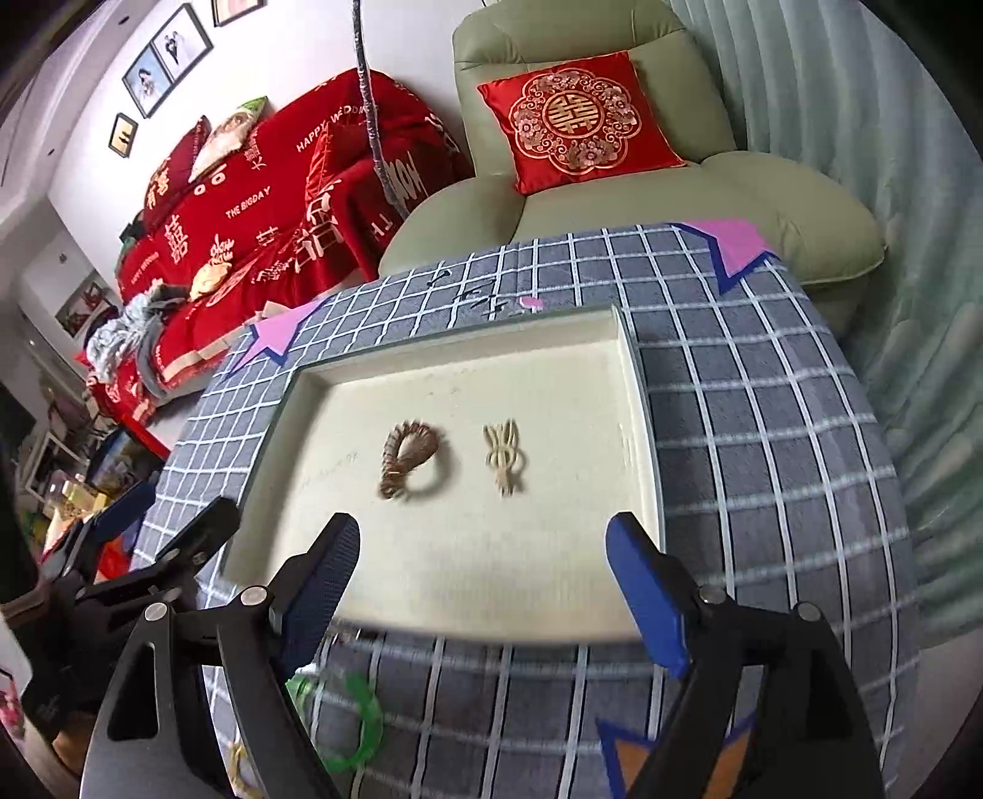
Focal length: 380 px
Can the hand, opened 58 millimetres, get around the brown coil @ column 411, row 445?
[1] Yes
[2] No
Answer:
[1]
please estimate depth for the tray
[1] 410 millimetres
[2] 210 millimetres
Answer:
[2]
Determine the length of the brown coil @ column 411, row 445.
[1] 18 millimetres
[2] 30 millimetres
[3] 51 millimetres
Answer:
[3]
